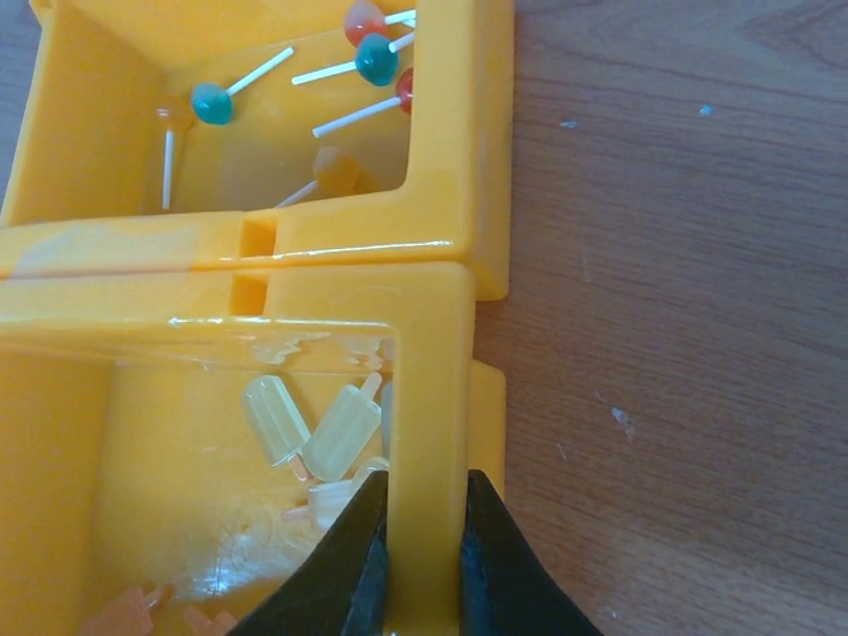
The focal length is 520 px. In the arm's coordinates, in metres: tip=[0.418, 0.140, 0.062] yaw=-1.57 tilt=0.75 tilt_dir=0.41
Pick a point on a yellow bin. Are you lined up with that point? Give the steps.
Yellow bin: at (455, 133)
Going straight down, the gripper lands at: (430, 501)
Offset right in the picture ≈ 0.011 m
Offset up in the picture ≈ 0.060 m
Picture right, in the arm's axes = (cos(yaw), sin(yaw)) = (cos(-1.57), sin(-1.57)) = (0.001, -1.000)
Picture up, in the arm's axes = (-sin(yaw), cos(yaw)) = (1.000, 0.001)
Move = offset right · picture right + offset up · picture up = 0.011 · (0.001, -1.000) + 0.060 · (1.000, 0.001) = (0.060, -0.011) m
New position = tip + move = (0.418, 0.140) + (0.060, -0.011) = (0.478, 0.129) m
Distance to move = √(0.060² + (-0.011)²) = 0.061 m
Lined up (within 0.02 m)? 0.061 ≥ 0.02, so no
